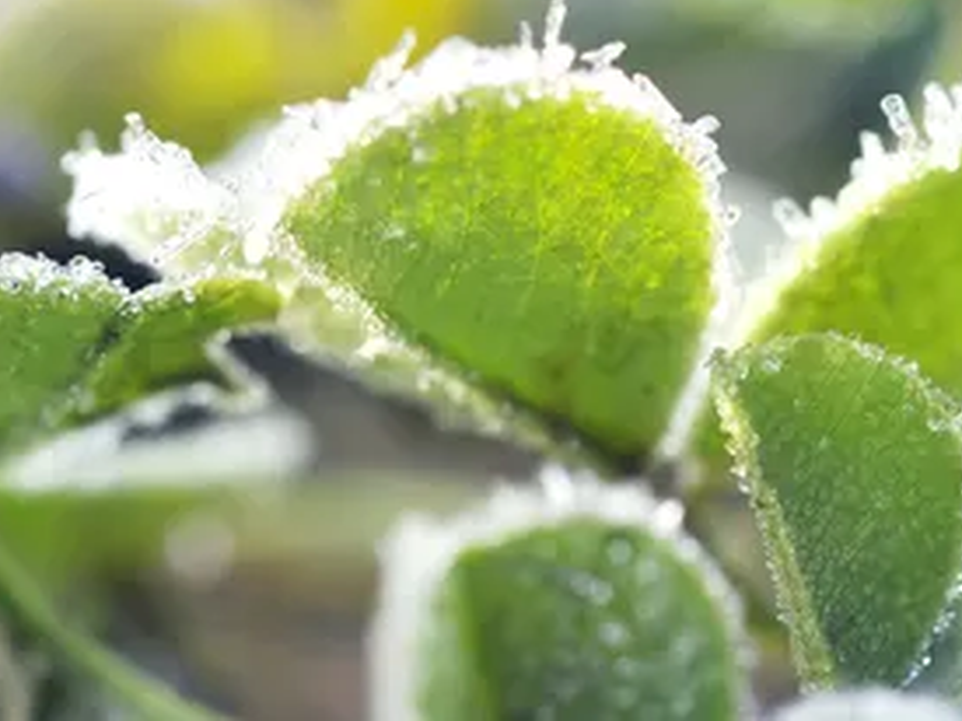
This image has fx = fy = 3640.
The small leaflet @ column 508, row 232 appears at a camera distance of 0.085 m.
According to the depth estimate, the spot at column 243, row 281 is 0.084 m from the camera.
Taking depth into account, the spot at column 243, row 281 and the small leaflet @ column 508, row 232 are 0.006 m apart.
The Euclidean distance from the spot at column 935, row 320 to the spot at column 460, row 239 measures 0.014 m.
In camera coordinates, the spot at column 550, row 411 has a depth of 0.092 m.
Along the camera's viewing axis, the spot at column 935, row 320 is 0.091 m out.
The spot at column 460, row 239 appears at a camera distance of 0.085 m.
